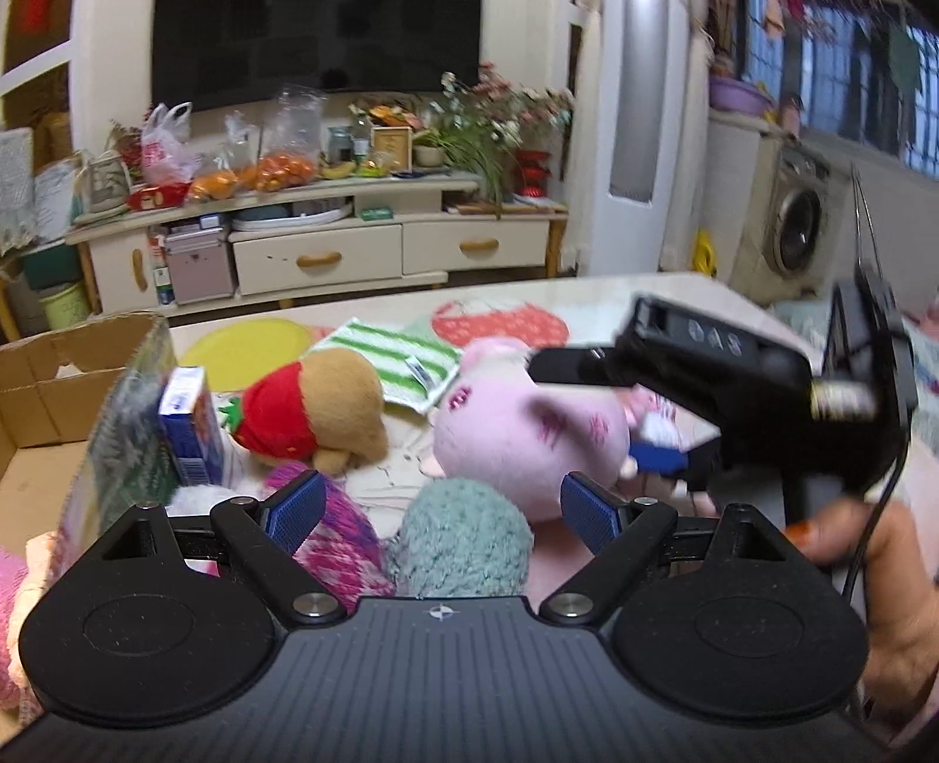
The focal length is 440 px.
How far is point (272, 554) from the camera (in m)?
0.07
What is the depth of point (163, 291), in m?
1.13
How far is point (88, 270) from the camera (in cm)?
101.8
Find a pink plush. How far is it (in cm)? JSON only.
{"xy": [506, 433], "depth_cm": 20.2}
